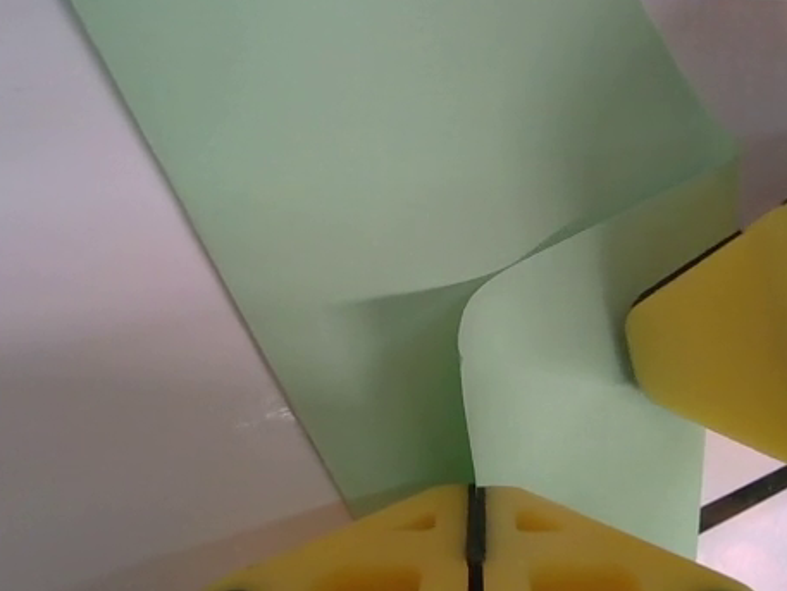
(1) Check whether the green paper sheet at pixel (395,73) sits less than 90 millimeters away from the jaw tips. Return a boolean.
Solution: True
